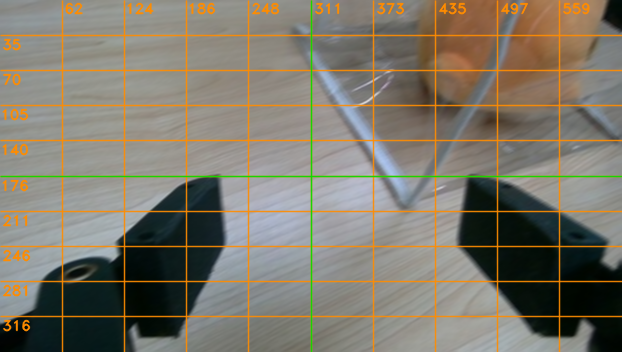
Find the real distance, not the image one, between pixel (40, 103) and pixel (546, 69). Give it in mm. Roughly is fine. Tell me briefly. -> It's about 334 millimetres.
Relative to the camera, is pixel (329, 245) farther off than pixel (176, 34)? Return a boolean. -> false
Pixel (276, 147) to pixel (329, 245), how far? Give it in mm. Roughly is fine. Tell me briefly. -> My estimate is 77 millimetres.
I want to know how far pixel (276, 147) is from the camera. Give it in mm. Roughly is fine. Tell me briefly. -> Around 219 millimetres.
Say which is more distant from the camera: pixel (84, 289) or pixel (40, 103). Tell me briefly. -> Pixel (40, 103).
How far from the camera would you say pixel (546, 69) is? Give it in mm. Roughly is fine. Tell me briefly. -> The depth is 210 millimetres.
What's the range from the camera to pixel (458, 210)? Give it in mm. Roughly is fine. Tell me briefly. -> I'd say 217 millimetres.
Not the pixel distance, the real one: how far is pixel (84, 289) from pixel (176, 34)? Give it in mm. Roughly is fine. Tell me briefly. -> roughly 265 millimetres
